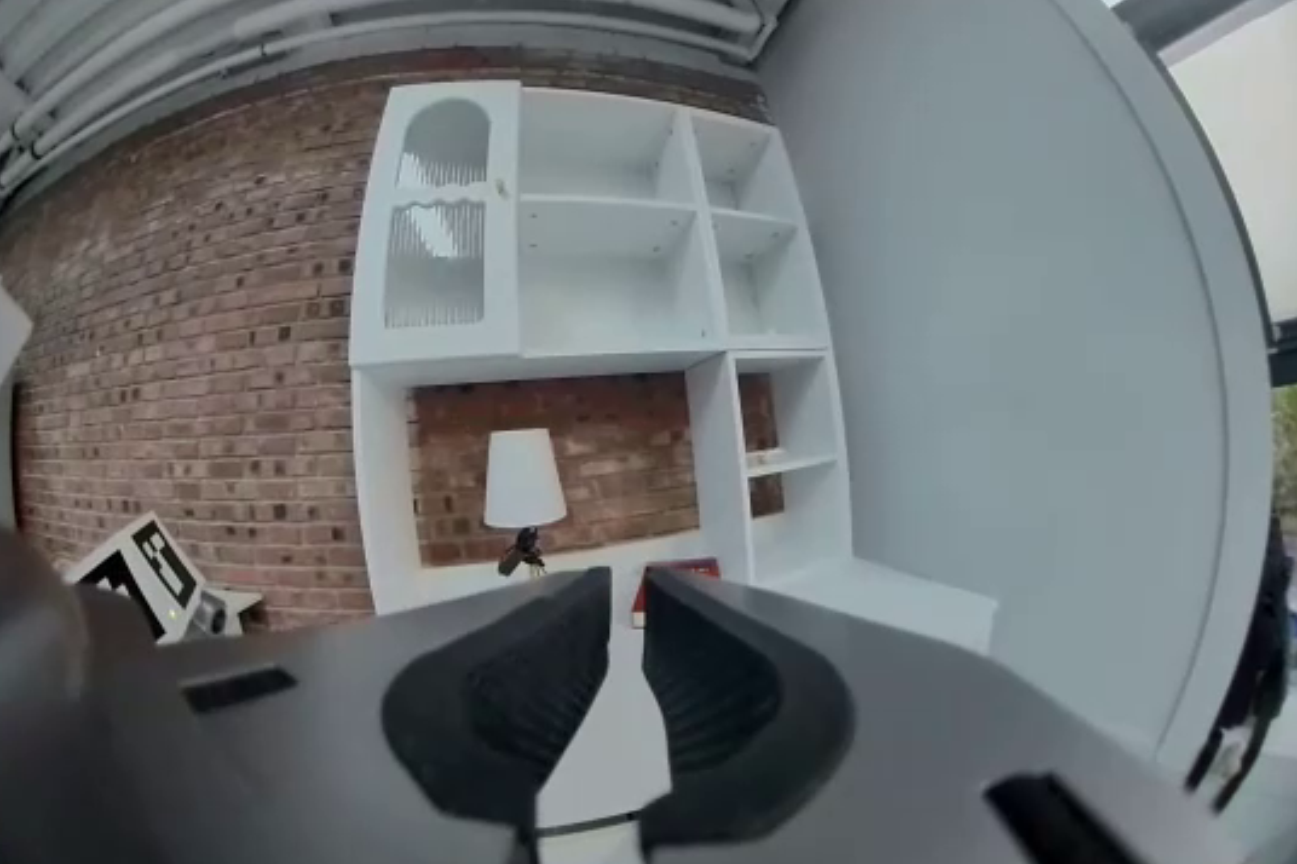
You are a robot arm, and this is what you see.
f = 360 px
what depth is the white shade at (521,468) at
Looks like 649 mm.
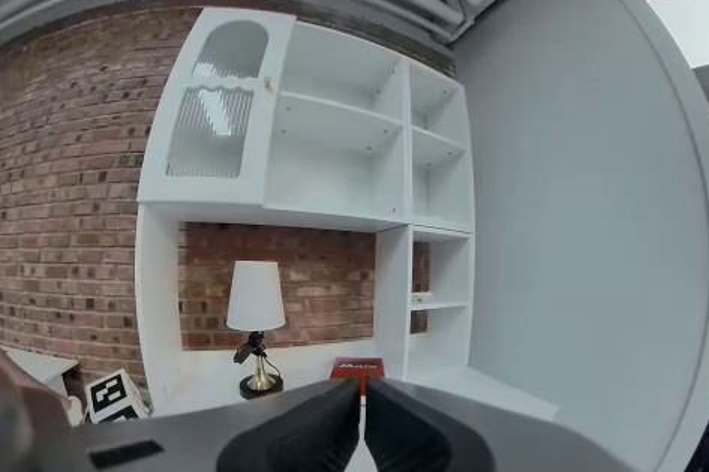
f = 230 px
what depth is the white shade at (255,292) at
Looks like 538 mm.
